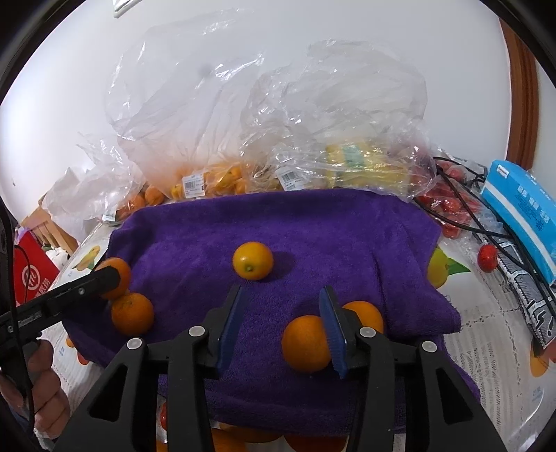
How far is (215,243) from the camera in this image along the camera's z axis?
0.755 ft

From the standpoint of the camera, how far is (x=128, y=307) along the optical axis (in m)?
0.136

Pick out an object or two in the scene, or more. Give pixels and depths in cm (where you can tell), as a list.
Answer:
- small orange (253,261): 16.4 cm
- blue box (521,212)

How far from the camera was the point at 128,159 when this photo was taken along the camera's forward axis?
220 mm

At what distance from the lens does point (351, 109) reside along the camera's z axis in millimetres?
156

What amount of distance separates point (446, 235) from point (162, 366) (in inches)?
10.02

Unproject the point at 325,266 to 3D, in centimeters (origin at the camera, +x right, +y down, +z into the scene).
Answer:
(3.7, 2.6, 18.2)

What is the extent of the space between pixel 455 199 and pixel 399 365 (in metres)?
0.211

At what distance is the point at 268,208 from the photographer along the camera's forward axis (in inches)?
9.25

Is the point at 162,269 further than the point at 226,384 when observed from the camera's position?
Yes

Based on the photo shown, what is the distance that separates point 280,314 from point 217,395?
7.9cm

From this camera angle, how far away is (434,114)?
262 millimetres

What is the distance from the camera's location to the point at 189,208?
9.94 inches

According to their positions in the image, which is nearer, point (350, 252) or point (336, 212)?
point (350, 252)

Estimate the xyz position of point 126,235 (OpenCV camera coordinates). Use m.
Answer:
(-0.204, -0.001, 0.226)

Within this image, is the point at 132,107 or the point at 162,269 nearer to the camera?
the point at 132,107

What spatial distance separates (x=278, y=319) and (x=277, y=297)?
2.0cm

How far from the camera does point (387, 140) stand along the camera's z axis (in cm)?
16.6
